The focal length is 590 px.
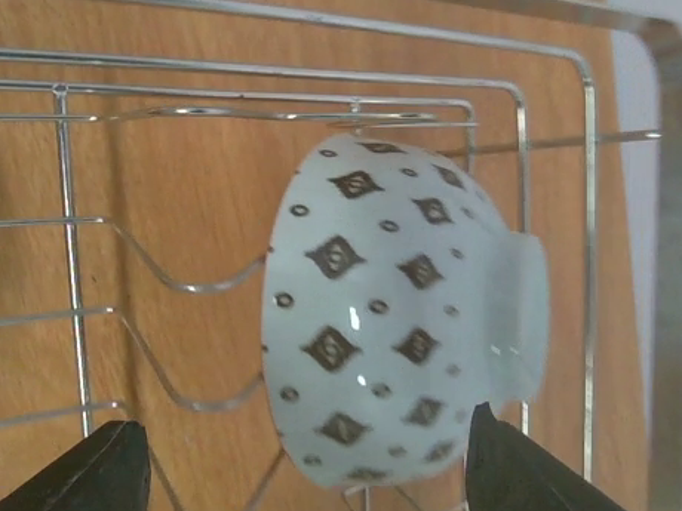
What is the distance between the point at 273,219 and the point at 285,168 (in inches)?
0.88

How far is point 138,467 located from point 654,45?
20.1 centimetres

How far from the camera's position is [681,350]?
0.717 feet

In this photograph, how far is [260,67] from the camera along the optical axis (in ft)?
0.766

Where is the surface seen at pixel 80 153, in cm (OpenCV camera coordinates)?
(-9.2, -3.6, 20.0)

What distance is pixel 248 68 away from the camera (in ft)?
0.758

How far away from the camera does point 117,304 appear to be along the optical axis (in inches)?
8.35

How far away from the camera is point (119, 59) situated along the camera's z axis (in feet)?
0.660

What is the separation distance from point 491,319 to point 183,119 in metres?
0.136

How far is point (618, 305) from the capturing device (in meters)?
0.382

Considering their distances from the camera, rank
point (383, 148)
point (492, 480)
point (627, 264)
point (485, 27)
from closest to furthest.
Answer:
point (492, 480), point (383, 148), point (485, 27), point (627, 264)

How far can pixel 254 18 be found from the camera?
23.0cm

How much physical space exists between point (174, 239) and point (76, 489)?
162 millimetres

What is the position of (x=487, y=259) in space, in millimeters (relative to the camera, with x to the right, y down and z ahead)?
(39, 1, 161)

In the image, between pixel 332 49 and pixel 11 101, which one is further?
pixel 332 49

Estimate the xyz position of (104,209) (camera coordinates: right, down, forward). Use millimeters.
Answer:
(-86, -17, 206)

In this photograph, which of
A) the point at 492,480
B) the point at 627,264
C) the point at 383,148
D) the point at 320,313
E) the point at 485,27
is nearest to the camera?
the point at 492,480

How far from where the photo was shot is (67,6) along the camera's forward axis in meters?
0.192

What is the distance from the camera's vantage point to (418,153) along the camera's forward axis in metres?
0.176

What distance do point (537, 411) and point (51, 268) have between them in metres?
0.276

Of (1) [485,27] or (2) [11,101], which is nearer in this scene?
(2) [11,101]

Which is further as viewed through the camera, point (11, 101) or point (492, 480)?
point (11, 101)

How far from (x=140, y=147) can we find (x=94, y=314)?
0.209ft
